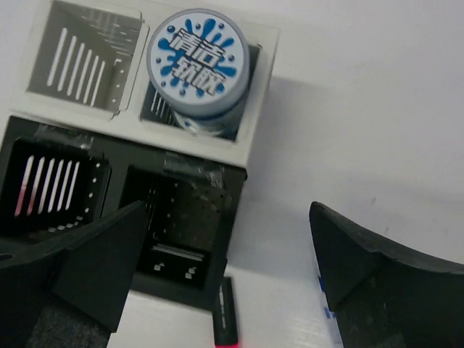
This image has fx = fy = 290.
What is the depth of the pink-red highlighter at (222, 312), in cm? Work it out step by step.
Physical span ≈ 2.6 cm
Endpoints: (212, 314), (235, 311)
Apparent span = √((235 − 212)² + (314 − 311)²) = 23 px
Depth = focal length × physical span ÷ apparent span = 290 × 2.6 ÷ 23 = 32.8 cm
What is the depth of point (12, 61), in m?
0.353
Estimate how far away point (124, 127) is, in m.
0.210
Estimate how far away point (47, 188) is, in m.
0.258
